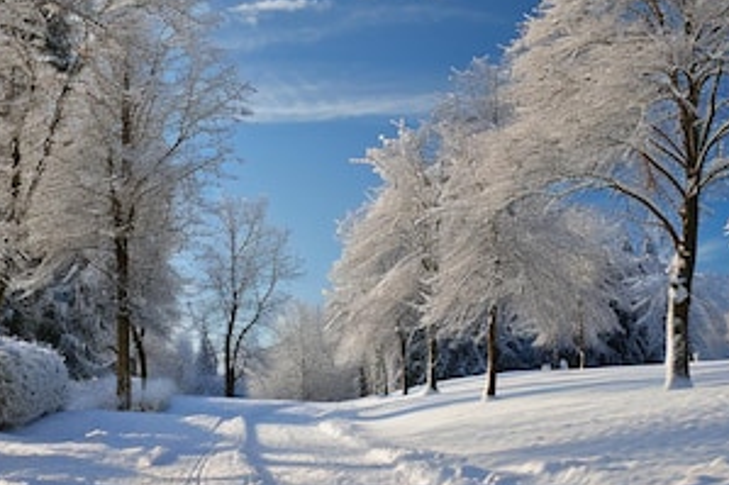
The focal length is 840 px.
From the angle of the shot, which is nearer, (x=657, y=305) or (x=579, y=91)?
(x=579, y=91)

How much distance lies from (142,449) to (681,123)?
11.1 metres

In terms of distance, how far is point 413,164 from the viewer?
28.0 meters

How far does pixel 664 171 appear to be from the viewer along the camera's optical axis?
15958mm

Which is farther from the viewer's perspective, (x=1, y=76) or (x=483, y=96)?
(x=483, y=96)

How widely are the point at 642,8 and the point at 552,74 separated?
199cm

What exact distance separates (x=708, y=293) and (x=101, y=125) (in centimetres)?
3738

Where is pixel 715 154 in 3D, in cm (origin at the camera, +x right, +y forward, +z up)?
(650, 1632, 162)

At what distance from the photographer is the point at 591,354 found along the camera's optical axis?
47.7 meters

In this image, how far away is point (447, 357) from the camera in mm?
45815

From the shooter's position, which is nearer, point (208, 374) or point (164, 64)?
point (164, 64)

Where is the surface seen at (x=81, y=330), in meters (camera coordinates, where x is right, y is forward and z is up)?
(-10.71, 31.16, -3.33)

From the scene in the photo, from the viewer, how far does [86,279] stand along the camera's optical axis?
29.9 m

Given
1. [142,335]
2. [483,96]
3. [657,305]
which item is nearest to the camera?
[483,96]

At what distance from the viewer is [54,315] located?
98.3 ft

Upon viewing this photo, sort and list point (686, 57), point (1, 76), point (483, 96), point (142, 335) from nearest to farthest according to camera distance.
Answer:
point (686, 57) < point (1, 76) < point (483, 96) < point (142, 335)

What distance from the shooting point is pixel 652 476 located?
849 cm

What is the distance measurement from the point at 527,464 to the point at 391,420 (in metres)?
9.48

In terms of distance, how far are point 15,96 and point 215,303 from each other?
76.1 ft

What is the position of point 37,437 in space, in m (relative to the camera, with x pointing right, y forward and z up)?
(-5.65, 14.13, -3.37)

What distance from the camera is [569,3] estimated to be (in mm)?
16182

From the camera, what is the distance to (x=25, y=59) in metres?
10.5

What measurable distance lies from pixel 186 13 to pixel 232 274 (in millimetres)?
22861
